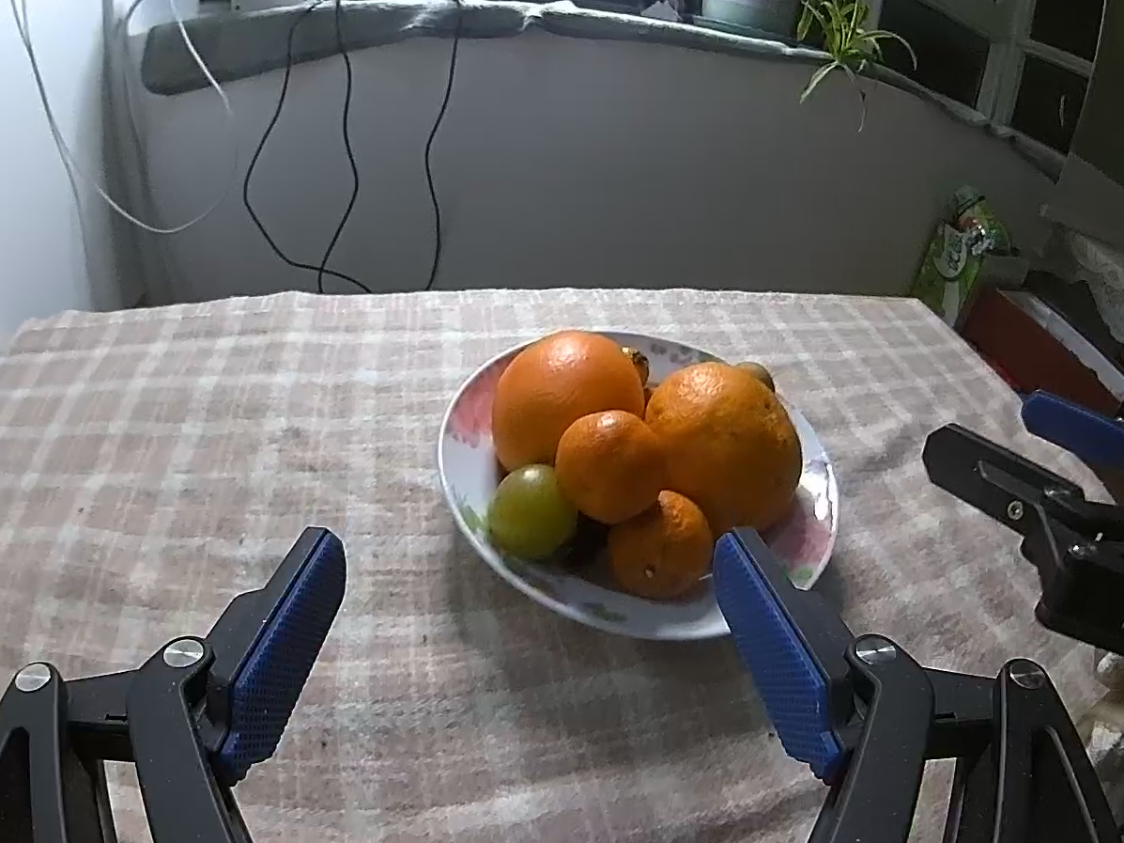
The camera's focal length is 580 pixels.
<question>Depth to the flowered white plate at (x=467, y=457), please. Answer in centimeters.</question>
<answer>23.7 cm</answer>
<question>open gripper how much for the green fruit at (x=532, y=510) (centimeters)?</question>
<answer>3.1 cm</answer>
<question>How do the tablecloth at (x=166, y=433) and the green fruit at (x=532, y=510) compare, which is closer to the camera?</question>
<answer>The green fruit</answer>
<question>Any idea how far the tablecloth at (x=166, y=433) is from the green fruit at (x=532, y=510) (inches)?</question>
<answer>8.1 in</answer>
